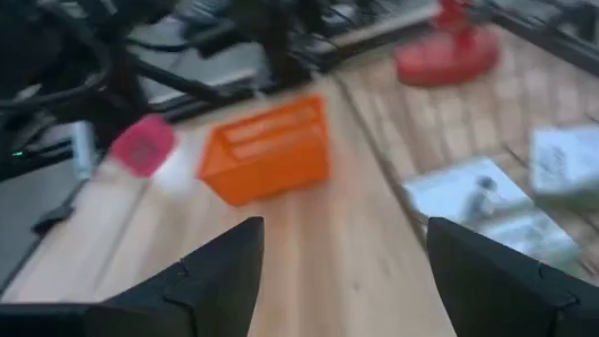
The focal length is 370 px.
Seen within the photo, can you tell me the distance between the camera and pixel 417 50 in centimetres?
54.4

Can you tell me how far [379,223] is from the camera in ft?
1.099

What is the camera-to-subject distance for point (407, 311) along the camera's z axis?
0.258 meters

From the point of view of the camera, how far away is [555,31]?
0.479 metres

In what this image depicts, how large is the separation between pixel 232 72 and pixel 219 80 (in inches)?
1.70

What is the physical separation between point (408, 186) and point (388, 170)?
5.6cm

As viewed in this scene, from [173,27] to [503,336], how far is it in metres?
1.219

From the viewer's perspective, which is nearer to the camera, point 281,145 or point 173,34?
point 281,145

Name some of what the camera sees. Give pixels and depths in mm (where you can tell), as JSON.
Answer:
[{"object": "orange basket", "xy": [266, 147]}, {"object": "pink block", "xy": [144, 146], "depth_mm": 266}]

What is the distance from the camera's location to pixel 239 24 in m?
0.582

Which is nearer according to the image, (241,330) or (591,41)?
(241,330)

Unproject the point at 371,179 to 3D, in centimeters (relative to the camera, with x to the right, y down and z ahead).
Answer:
(7.7, 1.1, 38.9)

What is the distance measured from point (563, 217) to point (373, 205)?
0.155 meters

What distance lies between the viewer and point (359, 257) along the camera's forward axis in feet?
1.022

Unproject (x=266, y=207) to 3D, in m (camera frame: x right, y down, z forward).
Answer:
(-0.037, 0.043, 0.411)

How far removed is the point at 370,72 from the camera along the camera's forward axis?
60.6 cm

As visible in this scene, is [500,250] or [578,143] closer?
[500,250]

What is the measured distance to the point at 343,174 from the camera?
411 mm
